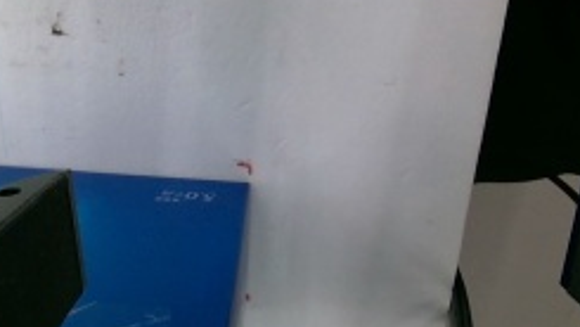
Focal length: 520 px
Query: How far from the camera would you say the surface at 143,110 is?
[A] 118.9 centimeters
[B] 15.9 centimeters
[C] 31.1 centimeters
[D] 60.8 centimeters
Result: [C] 31.1 centimeters
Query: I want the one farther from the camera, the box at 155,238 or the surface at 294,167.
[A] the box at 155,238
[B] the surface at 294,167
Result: [B] the surface at 294,167
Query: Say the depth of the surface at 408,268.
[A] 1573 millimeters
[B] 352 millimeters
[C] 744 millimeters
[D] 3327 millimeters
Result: [B] 352 millimeters
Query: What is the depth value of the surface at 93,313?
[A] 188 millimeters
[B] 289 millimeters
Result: [A] 188 millimeters
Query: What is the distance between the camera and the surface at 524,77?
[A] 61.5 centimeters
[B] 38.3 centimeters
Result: [B] 38.3 centimeters
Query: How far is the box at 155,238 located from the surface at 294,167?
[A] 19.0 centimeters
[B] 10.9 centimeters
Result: [B] 10.9 centimeters
